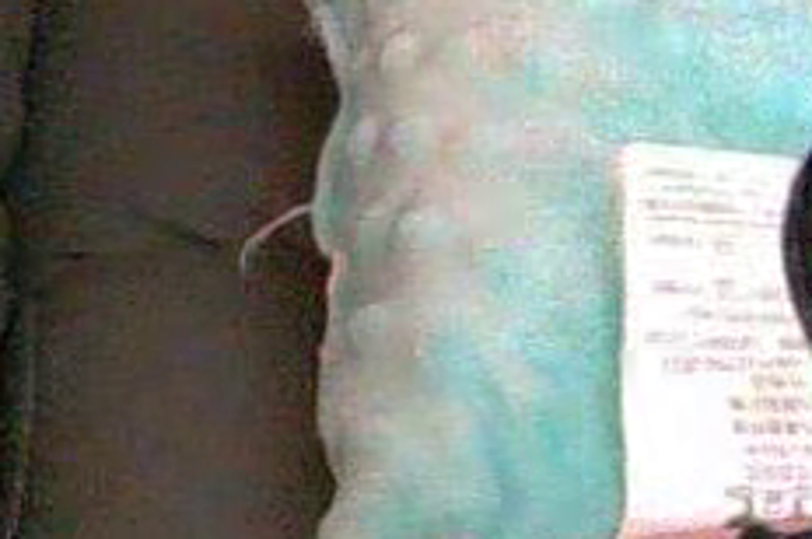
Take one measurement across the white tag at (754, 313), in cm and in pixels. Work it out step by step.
True span ≈ 6.0 cm
Edges: (753, 154), (757, 522)
Apparent span = √((757 − 753)² + (522 − 154)²) = 368 px
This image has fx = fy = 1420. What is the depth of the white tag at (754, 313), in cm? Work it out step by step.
Depth = focal length × true span ÷ apparent span = 1420 × 6.0 ÷ 368 = 23.2 cm
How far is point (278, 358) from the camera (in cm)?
31.0
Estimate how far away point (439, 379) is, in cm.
23.1
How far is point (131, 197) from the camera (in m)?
0.38
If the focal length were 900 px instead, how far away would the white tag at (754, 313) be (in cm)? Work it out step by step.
Depth = focal length × true span ÷ apparent span = 900 × 6.0 ÷ 368 = 14.7 cm
